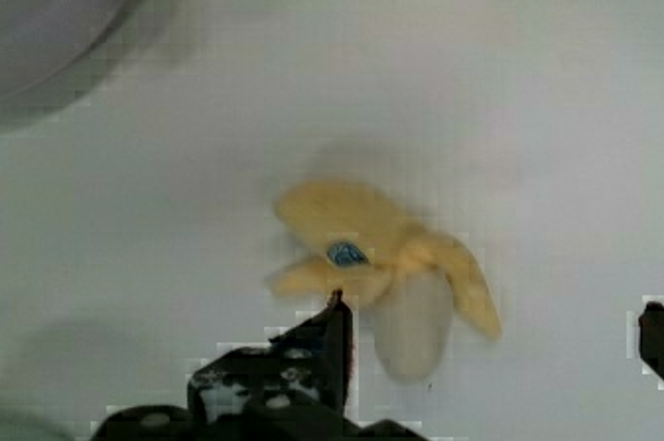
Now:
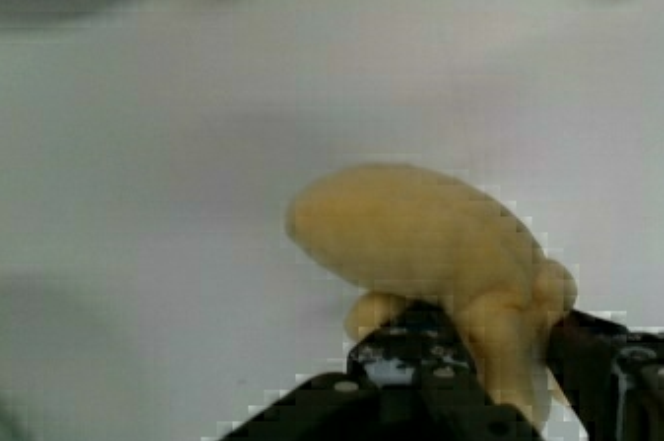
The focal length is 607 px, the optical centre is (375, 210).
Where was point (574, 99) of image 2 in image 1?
[560, 122]
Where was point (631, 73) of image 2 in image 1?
[600, 91]
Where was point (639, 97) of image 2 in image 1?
[611, 108]
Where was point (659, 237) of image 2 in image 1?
[655, 216]
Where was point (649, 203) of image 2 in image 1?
[640, 191]
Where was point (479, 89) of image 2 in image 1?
[483, 132]
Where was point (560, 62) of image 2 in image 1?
[542, 95]
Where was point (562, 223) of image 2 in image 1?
[576, 223]
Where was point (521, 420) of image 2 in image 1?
on the gripper
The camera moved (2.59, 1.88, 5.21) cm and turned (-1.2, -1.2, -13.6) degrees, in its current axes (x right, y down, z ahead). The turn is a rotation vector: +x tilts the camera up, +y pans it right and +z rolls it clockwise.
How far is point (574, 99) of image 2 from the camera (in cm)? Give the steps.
Match in image 1: (560, 122)
Lens distortion: small
With the camera's turn undone = (560, 122) rotated by (1.2, 1.2, 13.6) degrees = (592, 156)
Disparity in y = 156 - 99 = 57 px
Pixels from centre = 156 - 210 = -54 px
Depth = (focal length × move down - pixels from centre × move ahead) / disparity = (607 × 1.88 - (-54) × 5.21) / 57 = (1141.16 - (-281.34)) / 57 = 1422.5 / 57 = 25.0 cm
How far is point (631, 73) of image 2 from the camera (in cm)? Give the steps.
Match in image 1: (600, 91)
Lens distortion: small
With the camera's turn undone = (600, 91) rotated by (1.2, 1.2, 13.6) degrees = (639, 135)
Disparity in y = 135 - 73 = 62 px
Pixels from centre = 135 - 210 = -75 px
Depth = (focal length × move down - pixels from centre × move ahead) / disparity = (607 × 1.88 - (-75) × 5.21) / 62 = (1141.16 - (-390.75)) / 62 = 1531.91 / 62 = 24.7 cm
